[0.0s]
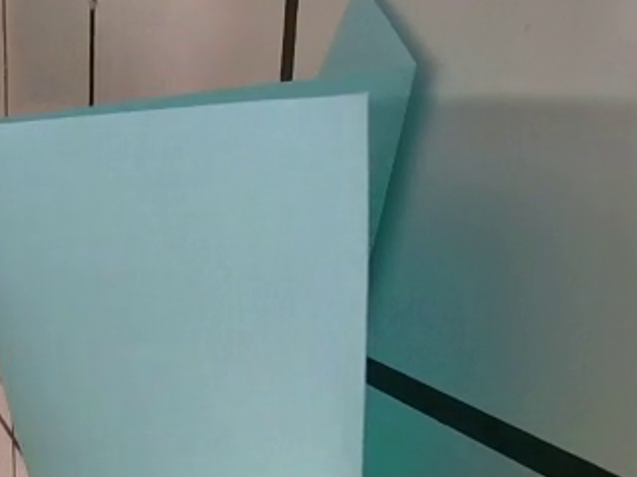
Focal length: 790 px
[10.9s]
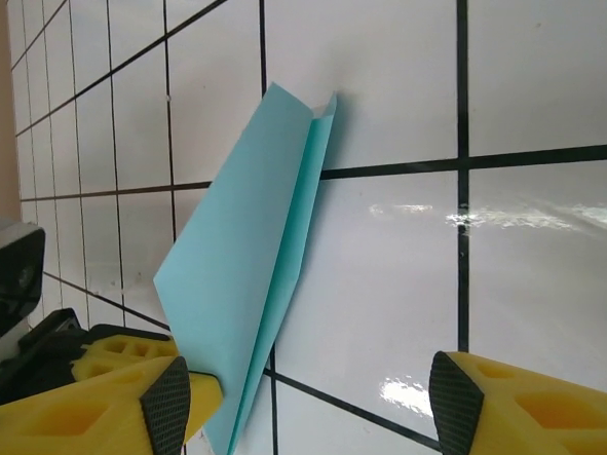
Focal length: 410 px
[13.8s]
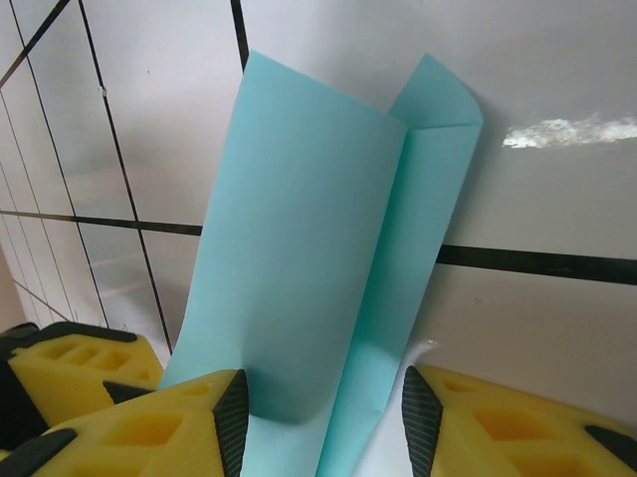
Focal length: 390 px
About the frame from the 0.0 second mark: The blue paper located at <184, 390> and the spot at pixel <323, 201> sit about 3.7 cm from each other.
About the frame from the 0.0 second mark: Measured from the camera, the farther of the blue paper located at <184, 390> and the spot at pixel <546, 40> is the blue paper located at <184, 390>.
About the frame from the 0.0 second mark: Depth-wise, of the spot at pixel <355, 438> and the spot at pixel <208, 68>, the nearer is the spot at pixel <355, 438>.
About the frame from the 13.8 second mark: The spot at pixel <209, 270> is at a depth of 10.5 cm.
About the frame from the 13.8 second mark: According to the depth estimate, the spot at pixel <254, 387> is 11.2 cm from the camera.
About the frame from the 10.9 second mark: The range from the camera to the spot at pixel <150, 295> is 30.9 cm.
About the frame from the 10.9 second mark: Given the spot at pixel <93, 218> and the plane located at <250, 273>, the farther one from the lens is the spot at pixel <93, 218>.
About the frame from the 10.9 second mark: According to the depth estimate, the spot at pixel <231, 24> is 21.5 cm from the camera.
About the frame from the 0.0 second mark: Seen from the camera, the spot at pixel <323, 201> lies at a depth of 8.8 cm.
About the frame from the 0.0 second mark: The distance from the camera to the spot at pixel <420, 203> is 10.3 cm.
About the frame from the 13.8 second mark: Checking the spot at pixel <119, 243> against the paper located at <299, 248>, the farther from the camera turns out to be the spot at pixel <119, 243>.
